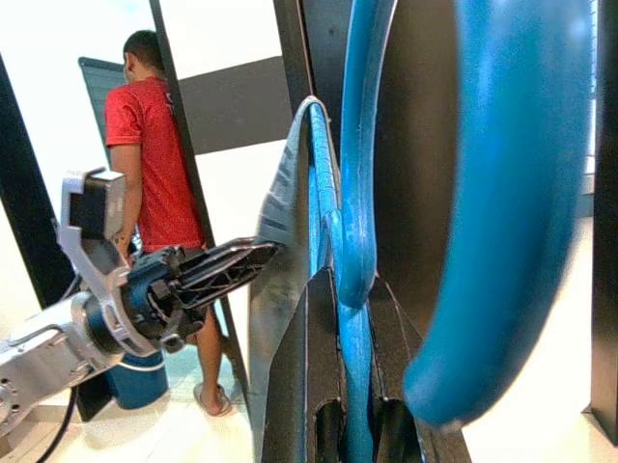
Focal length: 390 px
What depth does the camera see pixel (315,246) at? No need to be exact. Write numbers in words.
=> One hundred twenty-eight millimetres.
What is the depth value of pixel (343,232)? No need to be exact. Write numbers in words.
=> Seventy-six millimetres.
What's the spatial distance between pixel (547,50) and pixel (333,305)? No need to be exact. Write numbers in words.
=> Fifty-four millimetres.
distance camera pixel (547,50)
No need to be exact. Write numbers in words.
=> Fifty millimetres.
